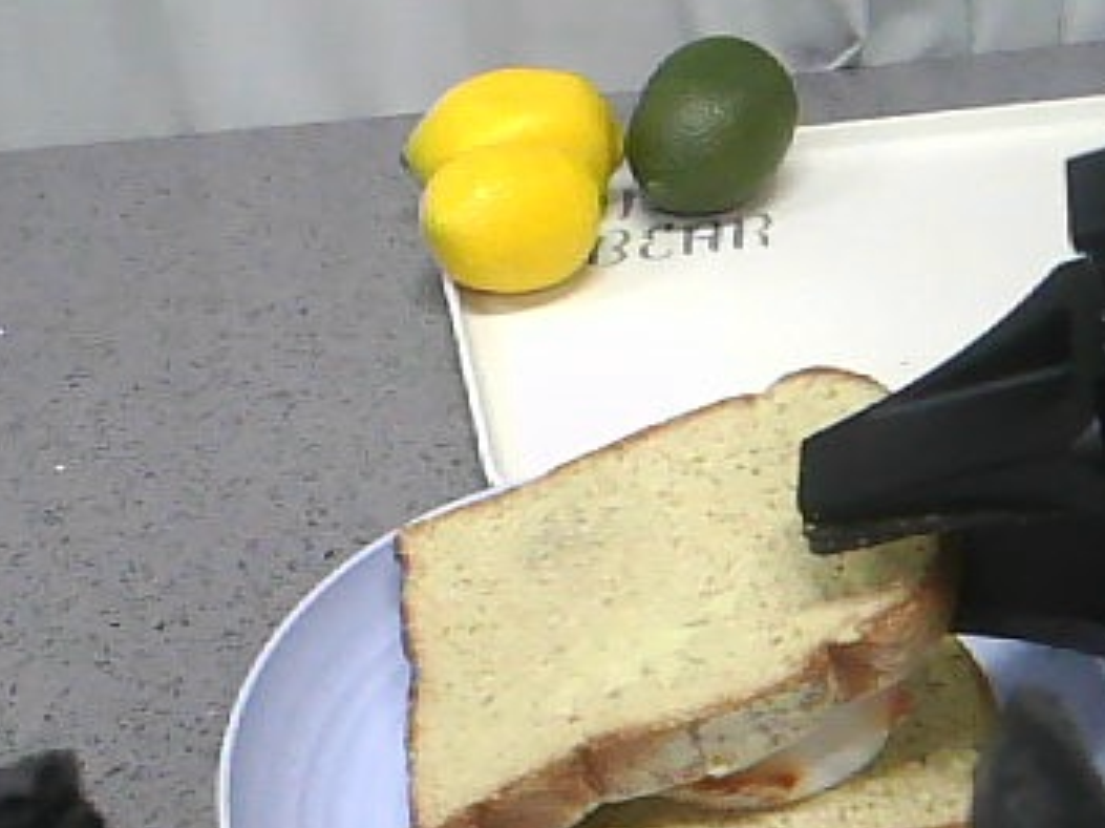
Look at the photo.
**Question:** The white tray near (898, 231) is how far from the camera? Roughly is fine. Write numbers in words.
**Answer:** Sixty-four centimetres.

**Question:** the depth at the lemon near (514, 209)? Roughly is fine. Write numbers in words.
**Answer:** Fifty-eight centimetres.

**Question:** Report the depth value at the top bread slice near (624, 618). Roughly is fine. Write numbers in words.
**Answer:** Thirty-six centimetres.

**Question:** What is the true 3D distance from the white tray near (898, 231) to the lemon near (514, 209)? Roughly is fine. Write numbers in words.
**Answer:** Seventeen centimetres.

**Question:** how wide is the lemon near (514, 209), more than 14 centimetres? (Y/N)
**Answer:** N.

